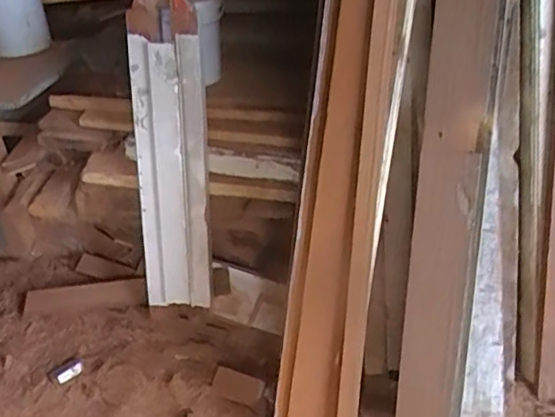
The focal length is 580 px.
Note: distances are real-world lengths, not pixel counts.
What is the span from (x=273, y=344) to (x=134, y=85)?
0.690 m

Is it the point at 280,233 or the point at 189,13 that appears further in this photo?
the point at 280,233

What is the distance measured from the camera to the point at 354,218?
40.82 inches

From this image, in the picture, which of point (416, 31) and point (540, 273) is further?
point (540, 273)

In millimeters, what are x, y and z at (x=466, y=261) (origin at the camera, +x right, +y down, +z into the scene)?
(337, 94, 1038)

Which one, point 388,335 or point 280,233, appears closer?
point 388,335

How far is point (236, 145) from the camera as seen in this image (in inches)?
55.08

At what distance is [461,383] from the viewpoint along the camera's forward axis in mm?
1085

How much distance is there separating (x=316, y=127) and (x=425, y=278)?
0.376m

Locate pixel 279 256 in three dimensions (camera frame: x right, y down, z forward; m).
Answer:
(0.005, 0.118, 1.441)

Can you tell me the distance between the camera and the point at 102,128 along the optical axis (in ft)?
4.497

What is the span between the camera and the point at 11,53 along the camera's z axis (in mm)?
1546

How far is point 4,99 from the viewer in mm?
1380

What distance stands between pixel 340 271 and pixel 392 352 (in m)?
0.267

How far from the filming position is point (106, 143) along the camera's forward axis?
1.367 m

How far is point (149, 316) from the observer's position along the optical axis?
1.470 metres

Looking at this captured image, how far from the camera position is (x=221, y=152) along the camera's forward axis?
4.315 ft

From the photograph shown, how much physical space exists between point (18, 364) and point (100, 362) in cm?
19.5

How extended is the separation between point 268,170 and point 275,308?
1.169 ft

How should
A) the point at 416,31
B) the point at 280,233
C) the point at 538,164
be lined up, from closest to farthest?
the point at 416,31 < the point at 538,164 < the point at 280,233

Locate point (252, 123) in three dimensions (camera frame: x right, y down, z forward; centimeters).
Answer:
(-6.1, -21.0, 142.5)

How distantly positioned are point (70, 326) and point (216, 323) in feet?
1.245

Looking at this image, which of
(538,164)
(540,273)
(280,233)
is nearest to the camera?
(538,164)
